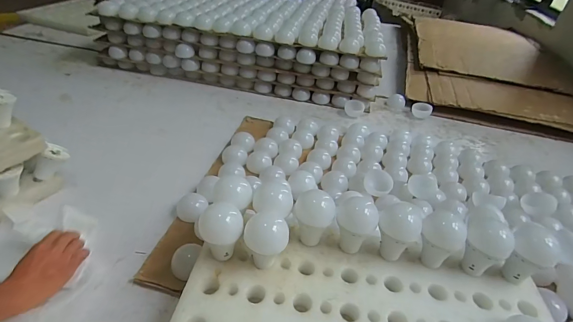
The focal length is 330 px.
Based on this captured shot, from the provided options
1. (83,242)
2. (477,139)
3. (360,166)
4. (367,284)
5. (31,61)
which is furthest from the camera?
(31,61)

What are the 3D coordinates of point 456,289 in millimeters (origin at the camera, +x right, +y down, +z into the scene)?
(273, 206, 523)

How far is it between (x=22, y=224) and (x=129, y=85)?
700 millimetres

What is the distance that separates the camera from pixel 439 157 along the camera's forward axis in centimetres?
91.1

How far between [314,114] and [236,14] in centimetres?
48.2

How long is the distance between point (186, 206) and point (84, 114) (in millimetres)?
529

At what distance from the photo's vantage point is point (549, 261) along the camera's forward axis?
0.496m

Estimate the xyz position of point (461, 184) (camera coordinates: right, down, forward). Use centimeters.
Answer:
(44.0, 5.8, 81.9)

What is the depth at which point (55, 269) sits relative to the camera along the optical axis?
507mm

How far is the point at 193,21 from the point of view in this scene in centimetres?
110.8

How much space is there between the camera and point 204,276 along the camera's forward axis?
0.501 meters

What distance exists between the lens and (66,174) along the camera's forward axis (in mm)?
723

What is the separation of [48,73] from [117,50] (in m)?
0.243

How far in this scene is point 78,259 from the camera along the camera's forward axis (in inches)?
21.66

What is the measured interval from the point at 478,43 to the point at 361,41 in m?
0.757

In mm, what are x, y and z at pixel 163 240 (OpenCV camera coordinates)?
(-237, 154, 629)

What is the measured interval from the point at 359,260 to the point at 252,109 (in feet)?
2.242

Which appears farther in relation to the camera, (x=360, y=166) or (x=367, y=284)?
(x=360, y=166)

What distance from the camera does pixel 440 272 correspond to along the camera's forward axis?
548 millimetres

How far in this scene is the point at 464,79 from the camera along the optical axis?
4.161 feet

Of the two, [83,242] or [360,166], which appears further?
[360,166]

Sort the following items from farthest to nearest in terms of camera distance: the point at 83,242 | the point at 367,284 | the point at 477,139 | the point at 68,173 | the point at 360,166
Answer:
1. the point at 477,139
2. the point at 360,166
3. the point at 68,173
4. the point at 83,242
5. the point at 367,284

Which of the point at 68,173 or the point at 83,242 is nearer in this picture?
the point at 83,242
